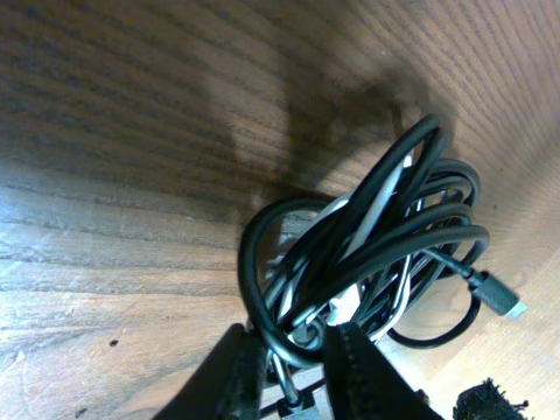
Operator: Point [397, 228] — depth?
[A] 0.108 m
[B] 0.191 m
[C] 0.591 m
[D] 0.336 m
Robot: [A] 0.108 m
Operator: how far is it point [15, 174] to point [188, 322]
[A] 0.025 m
[B] 0.140 m
[C] 0.079 m
[D] 0.045 m
Robot: [C] 0.079 m
Operator: Depth to point [372, 97], please.
[A] 0.114 m
[B] 0.055 m
[C] 0.027 m
Robot: [A] 0.114 m
Operator: What depth would a depth sensor at the camera report for point [22, 106]?
[A] 0.021 m
[B] 0.030 m
[C] 0.065 m
[D] 0.044 m
Robot: [C] 0.065 m
Operator: how far away is point [15, 174] from the camera in this shot
[A] 0.145 m
[B] 0.071 m
Robot: [B] 0.071 m
Operator: Under 0.06 m from the camera, point [268, 209]?
[A] Yes
[B] No
Robot: [B] No
Operator: Is point [417, 105] more than 0.07 m from where the picture was taken?
[A] Yes
[B] No
Robot: [A] Yes
Operator: Give me the range from the camera to point [188, 322].
[A] 0.091 m
[B] 0.133 m
Robot: [B] 0.133 m
